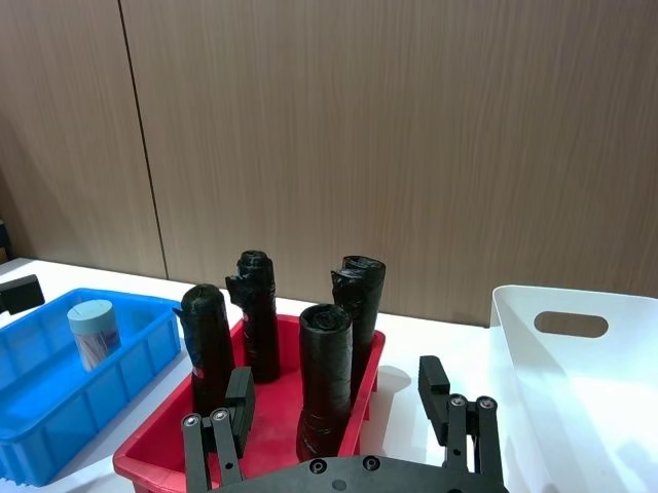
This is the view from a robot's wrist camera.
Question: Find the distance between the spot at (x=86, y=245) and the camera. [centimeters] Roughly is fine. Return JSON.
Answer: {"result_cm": 80}

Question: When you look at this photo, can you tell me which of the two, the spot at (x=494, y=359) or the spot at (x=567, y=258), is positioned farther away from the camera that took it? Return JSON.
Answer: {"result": "spot at (x=567, y=258)"}

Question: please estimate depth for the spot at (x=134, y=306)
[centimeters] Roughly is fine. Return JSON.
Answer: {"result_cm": 55}

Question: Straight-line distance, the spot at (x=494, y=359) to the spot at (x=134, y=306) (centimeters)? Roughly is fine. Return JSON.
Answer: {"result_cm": 46}

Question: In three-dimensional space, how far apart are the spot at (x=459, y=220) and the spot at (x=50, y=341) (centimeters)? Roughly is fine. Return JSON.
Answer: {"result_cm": 57}

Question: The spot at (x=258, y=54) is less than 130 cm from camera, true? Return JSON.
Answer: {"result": true}

